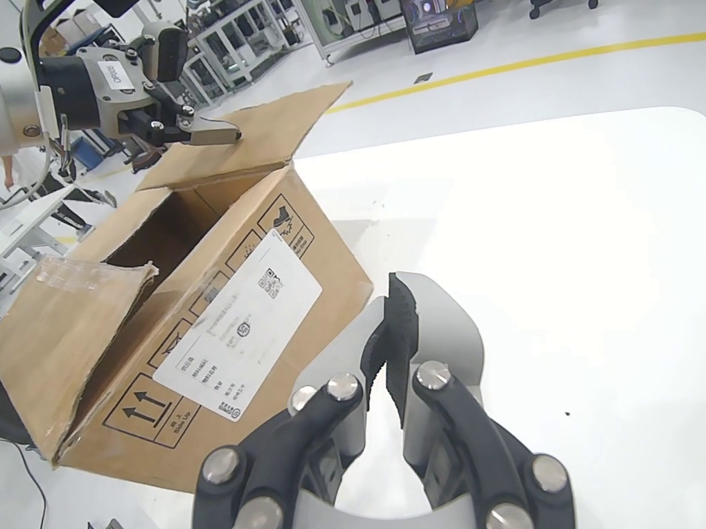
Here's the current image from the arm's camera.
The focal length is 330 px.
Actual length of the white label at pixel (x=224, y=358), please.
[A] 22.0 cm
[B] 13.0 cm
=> [B]
